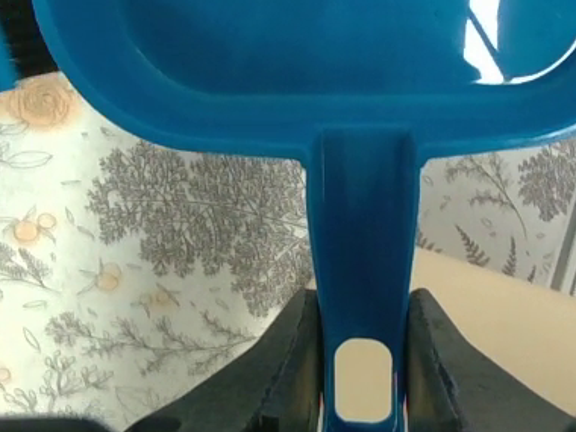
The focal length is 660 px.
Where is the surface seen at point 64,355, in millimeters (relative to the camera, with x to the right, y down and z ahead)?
(-118, 75, 366)

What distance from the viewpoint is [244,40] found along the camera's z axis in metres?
0.130

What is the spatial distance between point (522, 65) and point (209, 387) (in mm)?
86

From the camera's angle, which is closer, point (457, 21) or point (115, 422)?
point (457, 21)

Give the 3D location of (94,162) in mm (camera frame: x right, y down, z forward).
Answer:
(-99, -28, 356)

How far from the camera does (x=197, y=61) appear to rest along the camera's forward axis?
0.132m

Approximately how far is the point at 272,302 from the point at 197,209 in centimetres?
7.0

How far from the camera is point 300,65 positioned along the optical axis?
0.131 metres

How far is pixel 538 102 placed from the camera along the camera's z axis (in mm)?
121

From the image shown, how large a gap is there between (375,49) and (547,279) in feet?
1.169

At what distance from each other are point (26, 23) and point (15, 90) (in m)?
0.037

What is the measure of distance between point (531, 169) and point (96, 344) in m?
0.288

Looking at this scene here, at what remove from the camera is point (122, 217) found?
1.192ft

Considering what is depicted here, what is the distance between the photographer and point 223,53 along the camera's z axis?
0.431ft

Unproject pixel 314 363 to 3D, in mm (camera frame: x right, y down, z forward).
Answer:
(5, 28, 127)

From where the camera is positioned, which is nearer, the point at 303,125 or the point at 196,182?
the point at 303,125

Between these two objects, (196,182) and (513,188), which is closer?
(196,182)

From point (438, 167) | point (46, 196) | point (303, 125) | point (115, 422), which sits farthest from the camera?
point (438, 167)

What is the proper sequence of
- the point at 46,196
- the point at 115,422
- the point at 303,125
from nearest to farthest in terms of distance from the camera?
the point at 303,125, the point at 46,196, the point at 115,422

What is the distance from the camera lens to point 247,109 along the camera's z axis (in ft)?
0.423

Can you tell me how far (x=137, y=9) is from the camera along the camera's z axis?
0.130m

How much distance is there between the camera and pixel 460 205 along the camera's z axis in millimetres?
411

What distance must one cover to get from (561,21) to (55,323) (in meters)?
0.312
